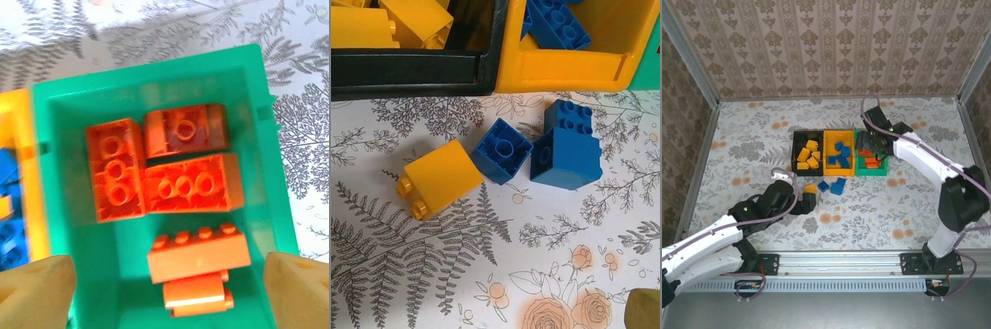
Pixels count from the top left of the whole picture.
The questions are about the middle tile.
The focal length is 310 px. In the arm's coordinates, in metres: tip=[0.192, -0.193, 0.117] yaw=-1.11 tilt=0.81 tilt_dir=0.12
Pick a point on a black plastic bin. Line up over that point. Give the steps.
Black plastic bin: at (399, 67)
Spot straight below the gripper: (414, 297)
Error right in the image: about -0.020 m
Error up in the image: about 0.127 m
Image right, in the arm's axes = (cos(yaw), sin(yaw)) = (cos(-1.11), sin(-1.11)) = (0.445, -0.896)
Image up, in the arm's axes = (-sin(yaw), cos(yaw)) = (0.896, 0.445)
Move = error right * image right + error up * image up = -0.020 * (0.445, -0.896) + 0.127 * (0.896, 0.445) = (0.105, 0.074) m
Target = tip + move = (0.192, -0.193) + (0.105, 0.074) = (0.297, -0.119) m
Distance to move = sqrt(0.105^2 + 0.074^2) = 0.128 m
Lined up already (within 0.02 m)? 0.128 >= 0.02, so no
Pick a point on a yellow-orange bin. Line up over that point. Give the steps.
Yellow-orange bin: at (566, 67)
Spot straight below the gripper: (414, 297)
Error right in the image: about 0.096 m
Error up in the image: about 0.155 m
Image right, in the arm's axes = (cos(yaw), sin(yaw)) = (cos(-1.11), sin(-1.11)) = (0.445, -0.896)
Image up, in the arm's axes = (-sin(yaw), cos(yaw)) = (0.896, 0.445)
Move = error right * image right + error up * image up = 0.096 * (0.445, -0.896) + 0.155 * (0.896, 0.445) = (0.182, -0.017) m
Target = tip + move = (0.192, -0.193) + (0.182, -0.017) = (0.374, -0.210) m
Distance to move = sqrt(0.182^2 + (-0.017)^2) = 0.183 m
Lined up already (within 0.02 m)? 0.183 >= 0.02, so no
